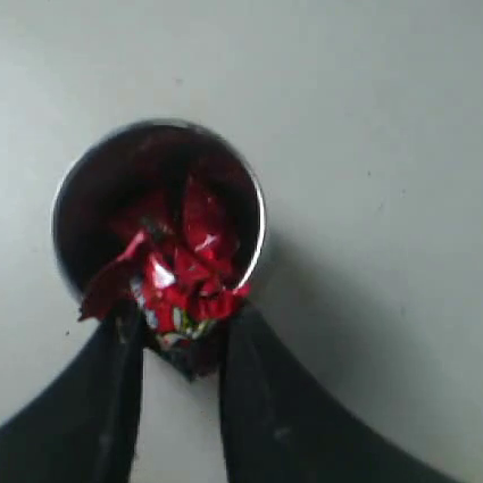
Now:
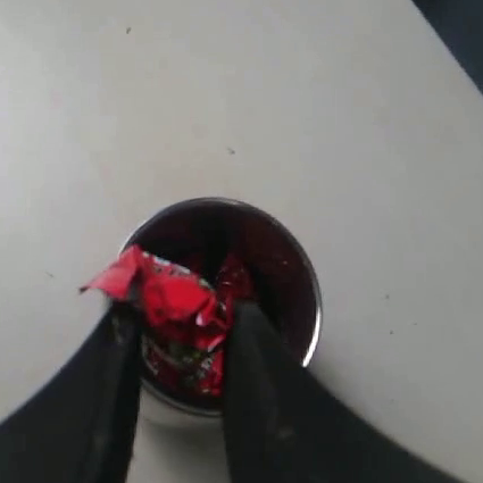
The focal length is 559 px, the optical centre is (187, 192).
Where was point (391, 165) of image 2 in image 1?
[342, 44]
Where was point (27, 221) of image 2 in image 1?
[2, 206]
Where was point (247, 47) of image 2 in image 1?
out of view
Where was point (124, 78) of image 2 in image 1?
[56, 44]
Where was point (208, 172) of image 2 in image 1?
[160, 108]
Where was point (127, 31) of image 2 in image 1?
out of view
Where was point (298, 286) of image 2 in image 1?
[243, 186]
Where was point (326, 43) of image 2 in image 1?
out of view
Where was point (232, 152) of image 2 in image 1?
[179, 82]
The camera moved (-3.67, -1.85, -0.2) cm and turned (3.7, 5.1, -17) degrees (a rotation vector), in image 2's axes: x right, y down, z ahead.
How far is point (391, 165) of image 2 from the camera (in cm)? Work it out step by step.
Same point in image 1: (342, 44)
Lens distortion: small
With the camera's turn undone = (342, 44) rotated by (-3.7, -5.1, 17) degrees = (318, 127)
Disparity in x = 318 - 391 = -73 px
Pixels from centre = 318 - 187 = 131 px
Depth = (focal length * move right - pixels from centre * move ahead) / disparity = (559 * (-3.67) - 131 * (-0.2)) / (-73) = (-2051.53 - (-26.2)) / (-73) = -2025.33 / (-73) = 27.7 cm
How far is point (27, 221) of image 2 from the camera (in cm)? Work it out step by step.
Same point in image 1: (2, 206)
Lens distortion: small
With the camera's turn undone = (2, 206) rotated by (-3.7, -5.1, 17) degrees = (-56, 179)
Disparity in x = -56 - 27 = -83 px
Pixels from centre = -56 - 187 = -243 px
Depth = (focal length * move right - pixels from centre * move ahead) / disparity = (559 * (-3.67) - (-243) * (-0.2)) / (-83) = (-2051.53 - 48.6) / (-83) = -2100.13 / (-83) = 25.3 cm
